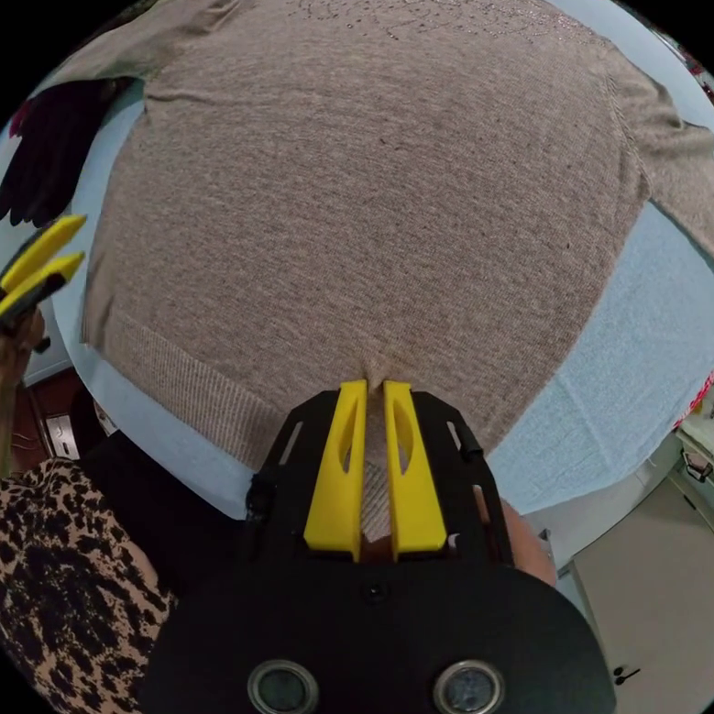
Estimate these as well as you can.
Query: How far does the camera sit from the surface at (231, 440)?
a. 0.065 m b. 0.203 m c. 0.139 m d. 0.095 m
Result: b. 0.203 m
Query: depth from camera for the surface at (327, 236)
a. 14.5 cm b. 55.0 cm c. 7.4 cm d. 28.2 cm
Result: a. 14.5 cm
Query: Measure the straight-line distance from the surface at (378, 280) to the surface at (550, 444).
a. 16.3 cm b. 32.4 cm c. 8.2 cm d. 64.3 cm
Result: a. 16.3 cm
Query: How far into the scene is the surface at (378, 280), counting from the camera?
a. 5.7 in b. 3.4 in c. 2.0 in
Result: a. 5.7 in
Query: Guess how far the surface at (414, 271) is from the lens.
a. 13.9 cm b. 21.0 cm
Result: a. 13.9 cm
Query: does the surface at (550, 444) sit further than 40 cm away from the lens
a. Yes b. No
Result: b. No
